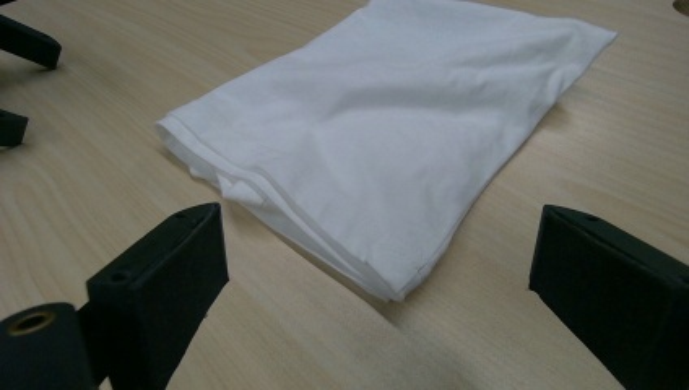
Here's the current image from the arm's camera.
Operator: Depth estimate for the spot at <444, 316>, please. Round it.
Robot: 14 centimeters
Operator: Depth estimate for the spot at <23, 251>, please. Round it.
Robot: 17 centimeters
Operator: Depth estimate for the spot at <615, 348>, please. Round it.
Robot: 7 centimeters
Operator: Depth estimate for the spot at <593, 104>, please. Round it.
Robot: 23 centimeters
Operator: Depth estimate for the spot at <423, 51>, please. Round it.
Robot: 23 centimeters
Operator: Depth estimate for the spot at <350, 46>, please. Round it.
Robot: 25 centimeters
